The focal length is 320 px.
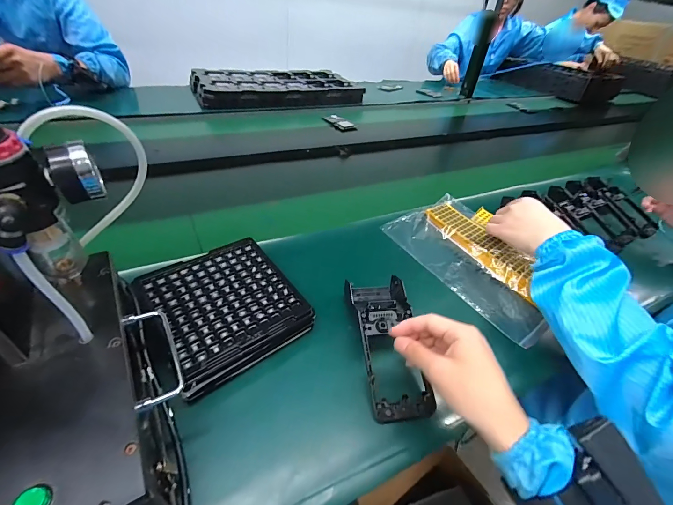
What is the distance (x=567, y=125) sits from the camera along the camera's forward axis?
1.570 metres

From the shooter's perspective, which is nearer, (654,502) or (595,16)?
(654,502)

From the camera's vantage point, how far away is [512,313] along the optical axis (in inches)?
18.80

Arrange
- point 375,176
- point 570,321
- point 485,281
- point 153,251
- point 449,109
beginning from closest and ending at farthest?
point 570,321, point 153,251, point 485,281, point 375,176, point 449,109

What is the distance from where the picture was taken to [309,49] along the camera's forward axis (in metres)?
2.473

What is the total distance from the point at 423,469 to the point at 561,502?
65.3cm

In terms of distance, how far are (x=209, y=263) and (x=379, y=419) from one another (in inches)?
11.19

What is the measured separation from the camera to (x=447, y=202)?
0.660m

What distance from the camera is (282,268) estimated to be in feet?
1.487

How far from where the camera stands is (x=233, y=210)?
63.1cm

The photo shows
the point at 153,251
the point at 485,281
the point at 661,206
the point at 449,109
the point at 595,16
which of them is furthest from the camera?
the point at 595,16

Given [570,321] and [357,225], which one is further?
[357,225]

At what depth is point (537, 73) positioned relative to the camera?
1.767 metres

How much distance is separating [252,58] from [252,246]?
2289 mm

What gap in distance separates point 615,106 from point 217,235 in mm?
2048

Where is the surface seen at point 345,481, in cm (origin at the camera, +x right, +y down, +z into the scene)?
(0.8, 21.8, 30.8)

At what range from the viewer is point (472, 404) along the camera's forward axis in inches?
10.46

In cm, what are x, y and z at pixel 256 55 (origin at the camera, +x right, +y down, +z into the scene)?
(-56.1, -138.7, 226.4)

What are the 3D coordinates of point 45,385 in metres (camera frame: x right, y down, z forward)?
(-0.213, 0.097, 0.235)

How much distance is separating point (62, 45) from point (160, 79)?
83.3 centimetres

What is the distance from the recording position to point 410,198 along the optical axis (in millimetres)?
804

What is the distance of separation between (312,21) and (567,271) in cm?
265.0

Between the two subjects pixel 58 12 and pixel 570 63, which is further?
pixel 570 63
